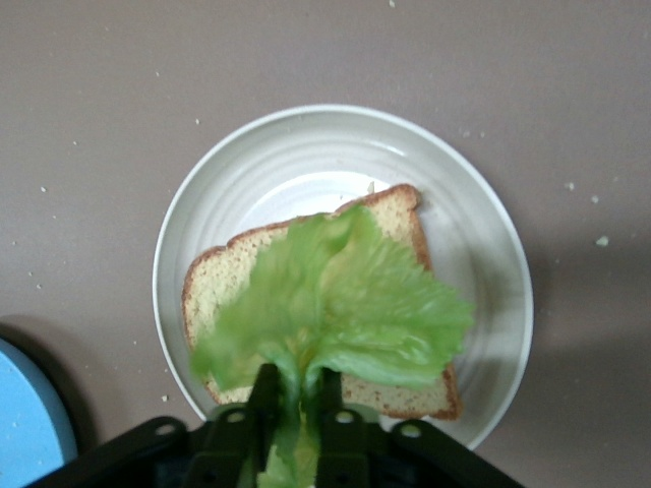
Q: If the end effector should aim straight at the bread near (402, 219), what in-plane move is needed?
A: Right: 4.7 centimeters; up: 6.9 centimeters.
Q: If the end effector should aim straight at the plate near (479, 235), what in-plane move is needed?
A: Right: 8.2 centimeters; up: 6.2 centimeters.
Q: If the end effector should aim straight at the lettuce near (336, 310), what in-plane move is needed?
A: Right: 1.4 centimeters; up: 3.7 centimeters.
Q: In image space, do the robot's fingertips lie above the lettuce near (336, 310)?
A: No.
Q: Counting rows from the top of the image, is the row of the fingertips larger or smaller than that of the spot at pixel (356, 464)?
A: Smaller.
